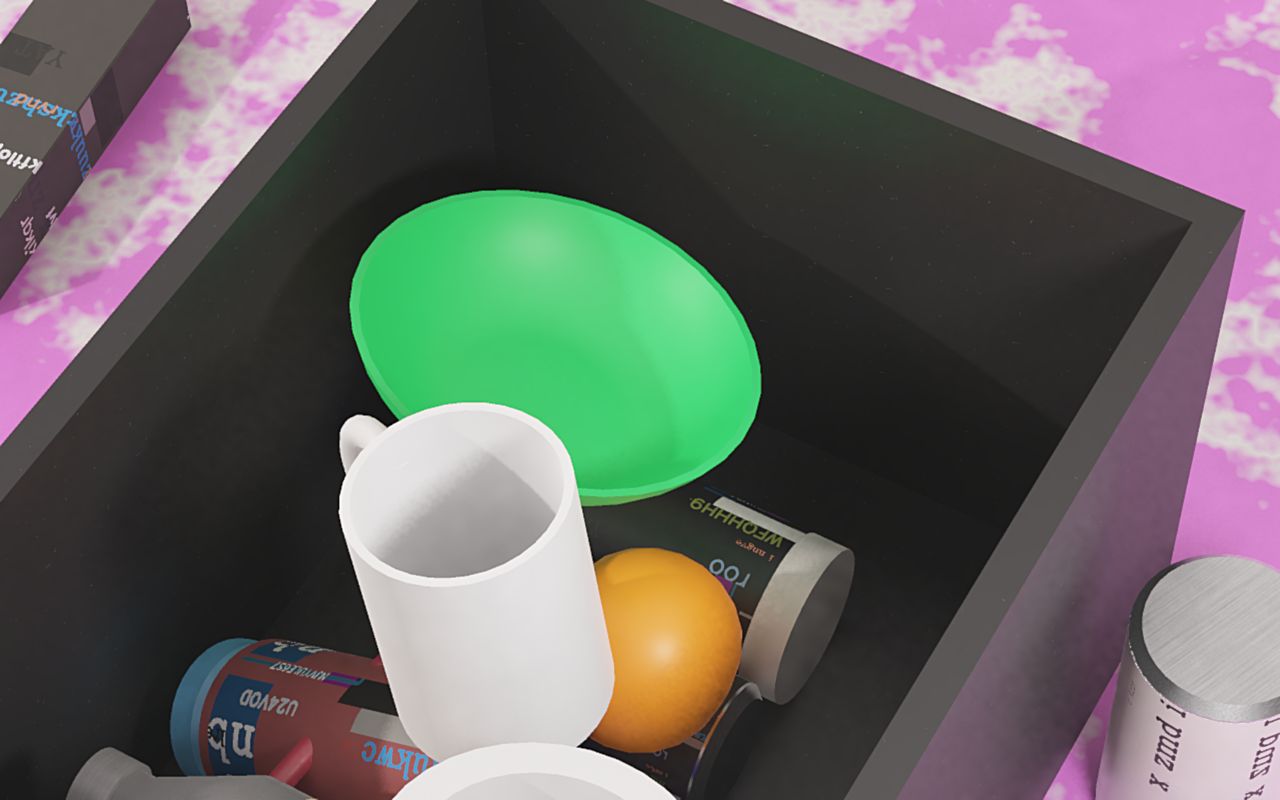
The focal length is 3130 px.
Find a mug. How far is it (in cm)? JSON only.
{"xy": [495, 624], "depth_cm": 93.4}
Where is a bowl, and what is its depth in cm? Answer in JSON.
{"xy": [560, 334], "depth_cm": 110.6}
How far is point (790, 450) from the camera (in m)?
1.233
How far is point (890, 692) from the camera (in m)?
1.167
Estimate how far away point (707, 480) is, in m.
1.225
